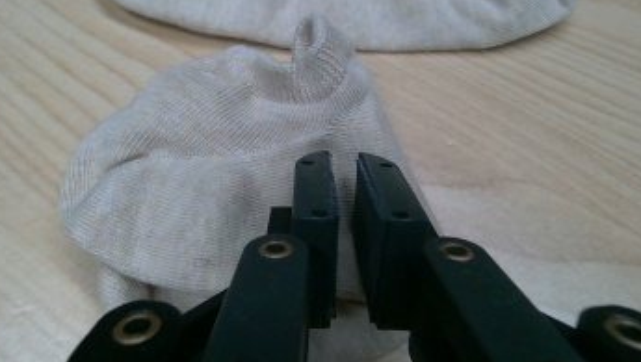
- pixel <194, 322> depth from viewpoint: 0.063 m
- farther from viewpoint pixel <487, 112> vs the small beige sock at <223, 175>: pixel <487, 112>
- pixel <391, 110> camera range: 0.132 m
